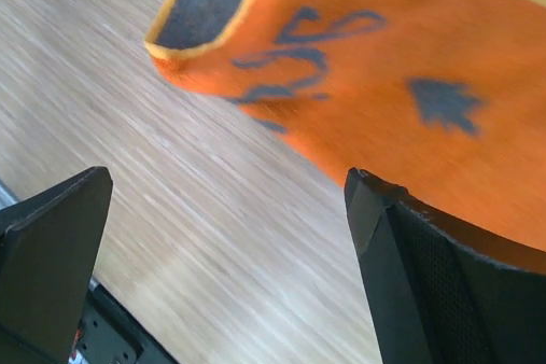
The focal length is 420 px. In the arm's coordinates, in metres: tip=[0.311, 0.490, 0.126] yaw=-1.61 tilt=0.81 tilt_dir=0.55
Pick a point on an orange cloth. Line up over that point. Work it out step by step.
Orange cloth: pixel (404, 63)
Spot straight below the gripper: (311, 129)
Error right in the image ≈ 0.043 m
Error up in the image ≈ 0.037 m
Image right, in the arm's axes = (cos(yaw), sin(yaw)) = (cos(-1.61), sin(-1.61)) = (-0.039, -0.999)
Image up, in the arm's axes = (-sin(yaw), cos(yaw)) = (0.999, -0.039)
Move = error right × image right + error up × image up = 0.043 × (-0.039, -0.999) + 0.037 × (0.999, -0.039) = (0.035, -0.044) m
Goal = tip + move = (0.311, 0.490) + (0.035, -0.044) = (0.346, 0.446) m
Length of the move = √(0.035² + (-0.044)²) = 0.056 m
Lined up before the move (within 0.02 m)? 0.056 ≥ 0.02, so no
